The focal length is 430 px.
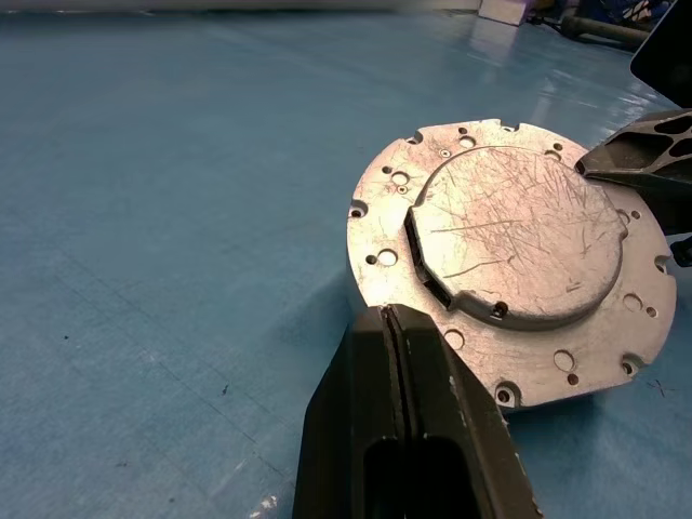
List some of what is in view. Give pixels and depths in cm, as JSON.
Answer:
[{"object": "lid", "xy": [508, 233], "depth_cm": 11.7}]

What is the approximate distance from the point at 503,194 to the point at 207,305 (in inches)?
3.89

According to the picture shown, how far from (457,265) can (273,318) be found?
0.063 meters

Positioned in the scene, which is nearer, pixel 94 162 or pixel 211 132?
pixel 94 162

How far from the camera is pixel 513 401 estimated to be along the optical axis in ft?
0.328

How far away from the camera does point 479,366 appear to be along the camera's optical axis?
0.101m

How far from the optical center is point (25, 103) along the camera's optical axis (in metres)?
0.233

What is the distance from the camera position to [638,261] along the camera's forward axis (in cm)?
12.1

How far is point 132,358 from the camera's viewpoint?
0.119 m

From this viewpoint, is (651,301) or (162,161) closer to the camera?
(651,301)

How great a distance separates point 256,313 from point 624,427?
0.390 ft

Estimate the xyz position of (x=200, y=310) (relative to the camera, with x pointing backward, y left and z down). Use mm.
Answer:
(-137, 47, 14)

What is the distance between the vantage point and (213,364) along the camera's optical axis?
0.122 meters

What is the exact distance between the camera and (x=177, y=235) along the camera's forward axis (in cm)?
16.5

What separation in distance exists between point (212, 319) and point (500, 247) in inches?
3.50

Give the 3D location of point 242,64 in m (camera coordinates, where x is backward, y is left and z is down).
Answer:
(-0.358, 0.088, -0.173)

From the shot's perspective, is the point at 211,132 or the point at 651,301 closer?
the point at 651,301

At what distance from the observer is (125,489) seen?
0.303 ft
